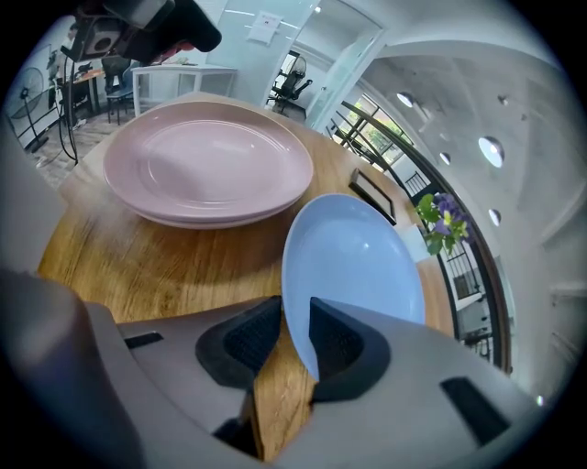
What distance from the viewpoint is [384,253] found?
0.20 m

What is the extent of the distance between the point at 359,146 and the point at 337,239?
234.29 inches

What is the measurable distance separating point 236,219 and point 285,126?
0.35 metres

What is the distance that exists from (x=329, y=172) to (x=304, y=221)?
0.618 ft

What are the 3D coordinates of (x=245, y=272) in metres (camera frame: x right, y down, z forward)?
(-0.043, 0.035, 0.115)

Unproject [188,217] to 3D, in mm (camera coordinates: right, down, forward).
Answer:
(-66, -9, 73)

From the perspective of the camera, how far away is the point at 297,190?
5.35 inches

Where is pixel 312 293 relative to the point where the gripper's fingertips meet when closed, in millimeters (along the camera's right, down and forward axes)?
(24, 6, 21)

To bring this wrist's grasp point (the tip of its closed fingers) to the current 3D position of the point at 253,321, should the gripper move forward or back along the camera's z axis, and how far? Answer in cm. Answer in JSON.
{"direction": "back", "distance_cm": 3.5}

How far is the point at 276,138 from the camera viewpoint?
0.686ft

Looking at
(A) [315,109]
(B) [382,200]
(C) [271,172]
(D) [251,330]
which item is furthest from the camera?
(A) [315,109]

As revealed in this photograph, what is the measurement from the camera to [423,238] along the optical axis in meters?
0.19

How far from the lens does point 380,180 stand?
1.424ft

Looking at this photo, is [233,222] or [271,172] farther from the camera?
[271,172]

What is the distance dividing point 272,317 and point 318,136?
0.48m

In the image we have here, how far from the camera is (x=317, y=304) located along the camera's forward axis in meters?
0.09

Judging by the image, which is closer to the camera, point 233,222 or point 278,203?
point 233,222

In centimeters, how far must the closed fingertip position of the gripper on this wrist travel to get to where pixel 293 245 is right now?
4.5

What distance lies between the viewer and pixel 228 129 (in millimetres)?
188

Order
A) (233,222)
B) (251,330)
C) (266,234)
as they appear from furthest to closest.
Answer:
(266,234), (233,222), (251,330)

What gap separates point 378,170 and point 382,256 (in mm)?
486

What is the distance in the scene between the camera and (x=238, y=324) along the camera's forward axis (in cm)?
6.1

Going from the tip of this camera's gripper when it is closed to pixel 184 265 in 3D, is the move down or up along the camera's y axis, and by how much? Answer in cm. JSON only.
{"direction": "up", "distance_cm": 2.6}

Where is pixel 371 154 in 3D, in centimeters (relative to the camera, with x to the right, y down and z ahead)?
(289.8, -298.3, 450.2)

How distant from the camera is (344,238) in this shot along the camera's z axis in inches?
6.76

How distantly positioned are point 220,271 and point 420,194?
961 millimetres

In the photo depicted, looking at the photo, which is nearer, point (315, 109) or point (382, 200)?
point (382, 200)
